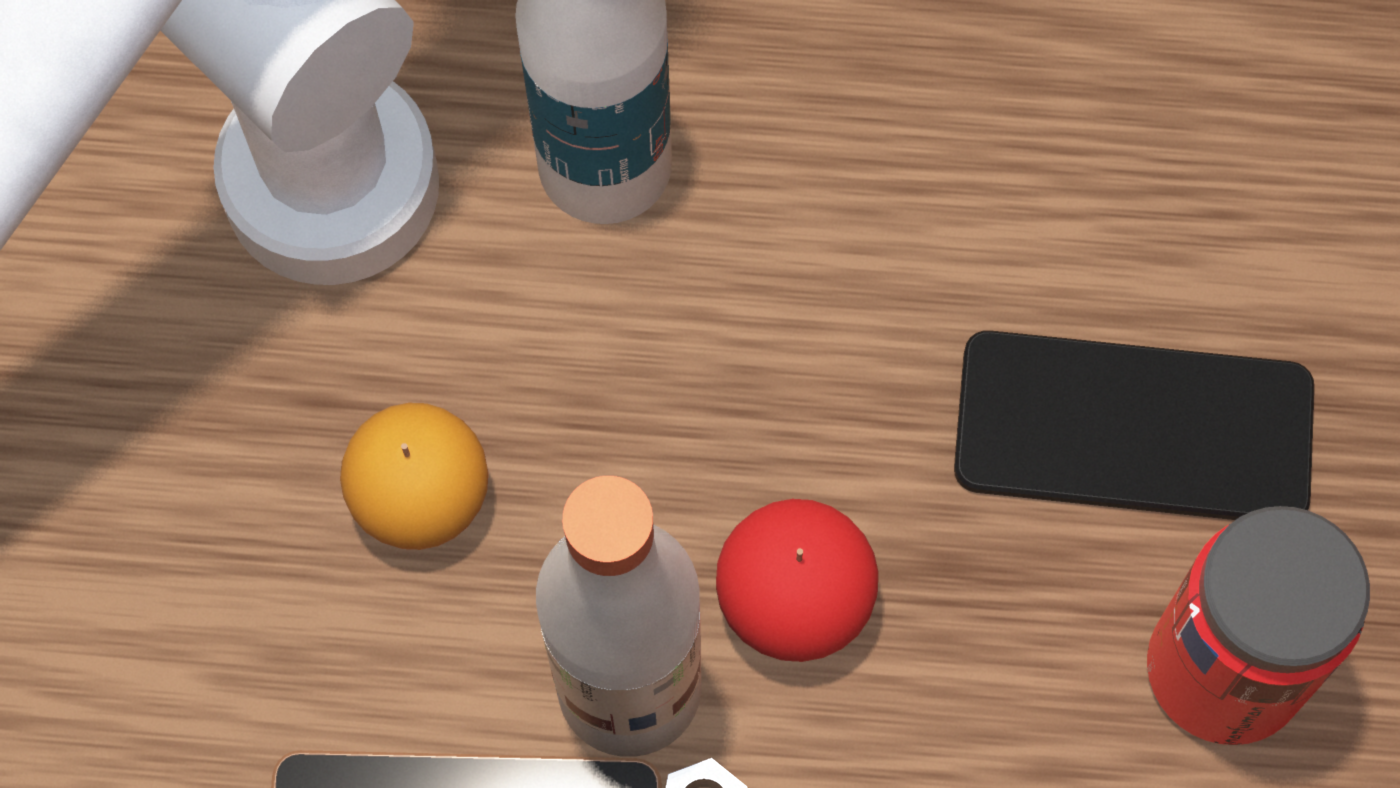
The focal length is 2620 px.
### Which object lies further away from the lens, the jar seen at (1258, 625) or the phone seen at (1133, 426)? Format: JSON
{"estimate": "phone"}

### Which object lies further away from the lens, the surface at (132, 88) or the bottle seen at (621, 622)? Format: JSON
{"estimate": "surface at (132, 88)"}

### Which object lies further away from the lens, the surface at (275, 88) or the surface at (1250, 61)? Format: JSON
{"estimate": "surface at (1250, 61)"}

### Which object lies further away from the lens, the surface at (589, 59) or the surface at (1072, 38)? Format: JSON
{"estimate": "surface at (1072, 38)"}

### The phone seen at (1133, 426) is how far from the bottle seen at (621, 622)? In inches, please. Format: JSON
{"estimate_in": 11.6}

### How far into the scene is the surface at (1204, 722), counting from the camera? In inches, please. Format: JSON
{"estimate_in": 41.4}

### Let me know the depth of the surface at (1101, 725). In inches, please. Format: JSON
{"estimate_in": 42.6}

